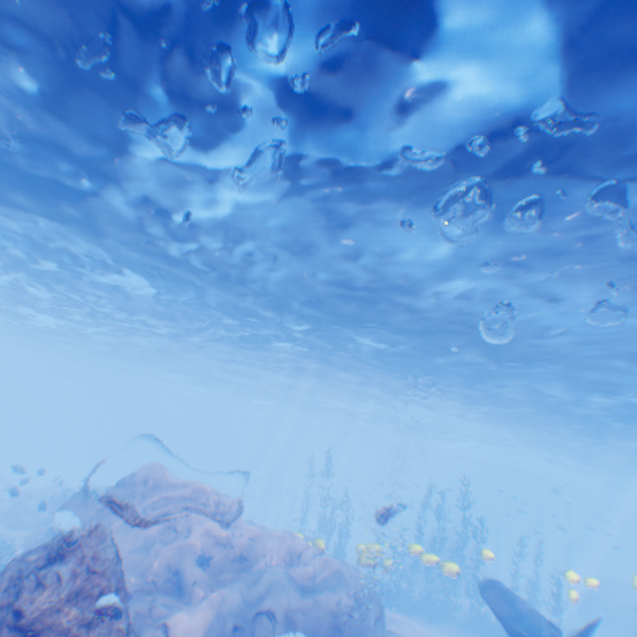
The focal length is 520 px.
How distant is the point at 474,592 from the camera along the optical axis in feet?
96.7

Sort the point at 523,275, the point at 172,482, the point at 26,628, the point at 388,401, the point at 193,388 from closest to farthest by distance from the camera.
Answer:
the point at 26,628
the point at 523,275
the point at 172,482
the point at 388,401
the point at 193,388

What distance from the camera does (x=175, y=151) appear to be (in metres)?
11.8

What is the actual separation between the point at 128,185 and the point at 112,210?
2.21 metres

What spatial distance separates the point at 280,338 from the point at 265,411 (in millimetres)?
42219

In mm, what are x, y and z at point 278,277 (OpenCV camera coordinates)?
(-1456, -1428, 18302)

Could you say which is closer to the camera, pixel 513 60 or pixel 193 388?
pixel 513 60

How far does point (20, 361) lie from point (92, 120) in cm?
7528

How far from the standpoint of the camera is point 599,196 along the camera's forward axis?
1052 cm

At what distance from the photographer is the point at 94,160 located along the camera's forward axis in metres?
12.9

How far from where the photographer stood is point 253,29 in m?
8.13

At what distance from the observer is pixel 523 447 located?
4763 cm

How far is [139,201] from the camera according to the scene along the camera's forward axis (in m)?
14.6

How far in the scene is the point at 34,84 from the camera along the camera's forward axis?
10413 millimetres

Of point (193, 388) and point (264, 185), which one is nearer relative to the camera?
point (264, 185)

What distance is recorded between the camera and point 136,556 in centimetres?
1523

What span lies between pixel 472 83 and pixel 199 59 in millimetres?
4524

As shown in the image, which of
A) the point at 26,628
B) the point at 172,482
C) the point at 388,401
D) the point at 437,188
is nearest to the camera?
the point at 26,628

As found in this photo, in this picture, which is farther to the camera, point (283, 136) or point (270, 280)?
point (270, 280)

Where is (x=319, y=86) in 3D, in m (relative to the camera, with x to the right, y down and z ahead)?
(-0.02, -3.94, 9.03)

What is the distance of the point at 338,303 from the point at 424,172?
931cm

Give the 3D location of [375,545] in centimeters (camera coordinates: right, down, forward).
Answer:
(198, 805, 1813)

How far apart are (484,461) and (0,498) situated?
2238 inches
